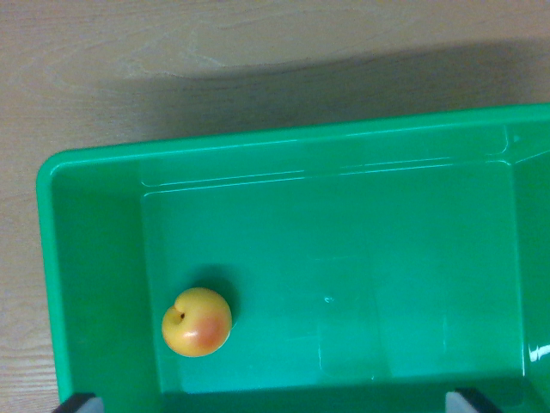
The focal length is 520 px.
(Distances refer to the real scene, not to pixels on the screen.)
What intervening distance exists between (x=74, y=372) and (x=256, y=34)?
325 mm

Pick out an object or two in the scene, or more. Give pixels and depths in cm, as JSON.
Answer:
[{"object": "green plastic bin", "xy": [95, 258], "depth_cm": 42.6}, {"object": "yellow-orange peach-like fruit", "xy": [197, 322], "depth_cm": 45.0}, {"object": "light wooden tabletop", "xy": [172, 52], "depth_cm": 49.3}]

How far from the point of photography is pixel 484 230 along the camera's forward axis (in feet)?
1.57

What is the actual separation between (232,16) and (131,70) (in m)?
0.11

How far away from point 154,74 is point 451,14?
0.904ft

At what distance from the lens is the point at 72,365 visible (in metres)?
0.39

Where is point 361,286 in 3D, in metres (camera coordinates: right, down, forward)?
(0.077, 0.069, 0.491)

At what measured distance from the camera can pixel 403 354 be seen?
491 millimetres

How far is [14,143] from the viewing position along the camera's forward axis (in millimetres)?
513

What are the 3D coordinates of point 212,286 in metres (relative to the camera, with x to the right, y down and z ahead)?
(-0.063, 0.071, 0.501)

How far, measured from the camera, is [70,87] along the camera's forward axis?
50.3 cm

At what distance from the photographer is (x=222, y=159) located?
15.84 inches

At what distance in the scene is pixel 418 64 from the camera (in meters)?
0.48

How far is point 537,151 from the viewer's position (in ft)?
1.42

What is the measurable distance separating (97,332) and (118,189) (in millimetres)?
121
